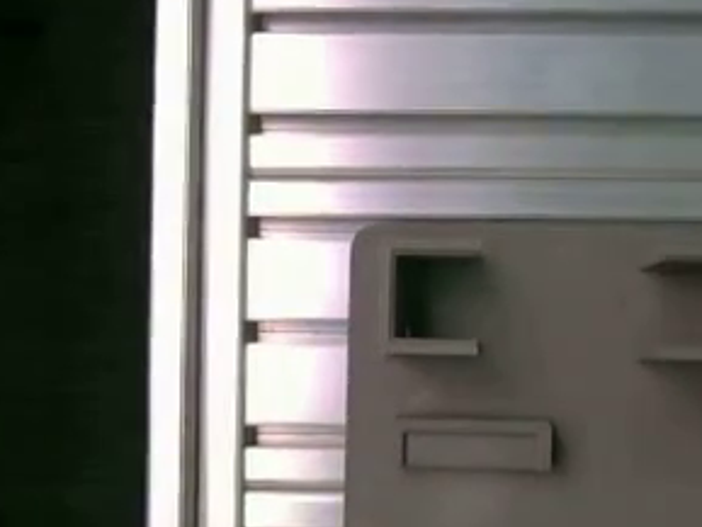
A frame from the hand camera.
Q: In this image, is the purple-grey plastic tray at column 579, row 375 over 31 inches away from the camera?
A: No
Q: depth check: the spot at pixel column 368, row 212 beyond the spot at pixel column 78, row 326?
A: No
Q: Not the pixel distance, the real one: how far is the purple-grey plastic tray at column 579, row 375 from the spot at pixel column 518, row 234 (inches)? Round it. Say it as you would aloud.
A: Two inches
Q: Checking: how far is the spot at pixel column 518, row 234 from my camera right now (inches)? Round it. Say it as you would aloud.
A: Fourteen inches
